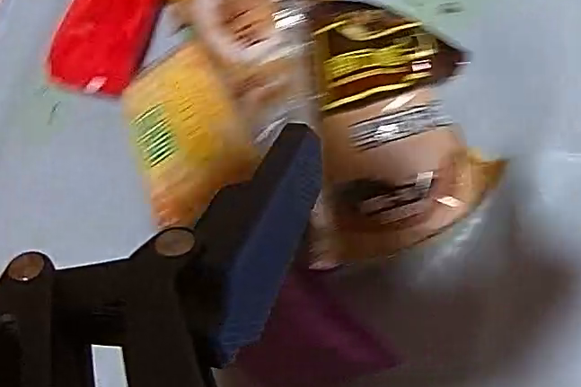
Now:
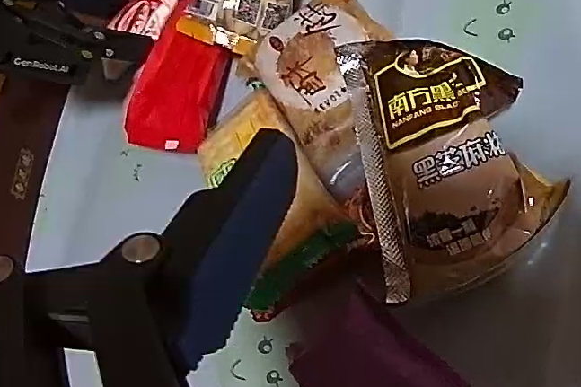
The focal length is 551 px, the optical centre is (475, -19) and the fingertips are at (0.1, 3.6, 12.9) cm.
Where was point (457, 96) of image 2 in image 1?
[402, 62]
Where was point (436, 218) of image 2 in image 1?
[370, 184]
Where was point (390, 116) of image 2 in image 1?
[328, 76]
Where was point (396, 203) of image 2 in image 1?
[328, 165]
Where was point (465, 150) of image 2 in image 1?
[406, 117]
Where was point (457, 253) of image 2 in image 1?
[388, 222]
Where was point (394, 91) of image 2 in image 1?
[335, 50]
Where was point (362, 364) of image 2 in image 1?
[287, 331]
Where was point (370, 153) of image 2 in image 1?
[304, 112]
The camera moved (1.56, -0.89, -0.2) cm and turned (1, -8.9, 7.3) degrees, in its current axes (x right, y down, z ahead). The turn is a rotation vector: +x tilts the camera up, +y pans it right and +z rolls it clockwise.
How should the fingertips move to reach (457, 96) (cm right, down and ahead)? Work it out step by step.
Same point in image 1: (402, 62)
Lens distortion: small
Corrected for the turn = (402, 62) rotated by (-1, 8.9, -7.3) degrees = (499, 74)
Parallax in x = 499 − 457 = 42 px
Pixels from centre = 499 − 475 = 24 px
Depth = (focal length × move right − pixels from centre × move ahead) ÷ parallax = (551 × 1.56 − 24 × (-0.2)) ÷ 42 = (859.56 − (-4.8)) ÷ 42 = 864.36 ÷ 42 = 20.6 cm
Right of the camera = (x − centre x) × depth ÷ focal length = (457 − 475) × 20.6 ÷ 551 = -0.7 cm
Down from the camera = (y − centre y) × depth ÷ focal length = (96 − (-19)) × 20.6 ÷ 551 = 4.3 cm
From the fingertips = (right, down, depth) − fingertips = (-0.7, 4.3, 20.6) − (0.1, 3.6, 12.9) = (-0.8, 0.7, 7.7) cm
Between the fingers? no
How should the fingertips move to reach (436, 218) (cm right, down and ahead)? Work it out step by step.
Same point in image 1: (370, 184)
Lens distortion: noticeable, but triangulation still works here
Corrected for the turn = (370, 184) rotated by (-1, 8.9, -7.3) degrees = (483, 198)
Parallax in x = 483 − 436 = 47 px
Pixels from centre = 483 − 475 = 8 px
Depth = (focal length × move right − pixels from centre × move ahead) ÷ parallax = (551 × 1.56 − 8 × (-0.2)) ÷ 47 = (859.56 − (-1.6)) ÷ 47 = 861.16 ÷ 47 = 18.3 cm
Right of the camera ≈ -1.4 cm
Down from the camera ≈ 8.4 cm
From the fingertips = (right, down, depth) − fingertips = (-1.4, 8.4, 18.3) − (0.1, 3.6, 12.9) = (-1.5, 4.8, 5.4) cm
Between the fingers? no
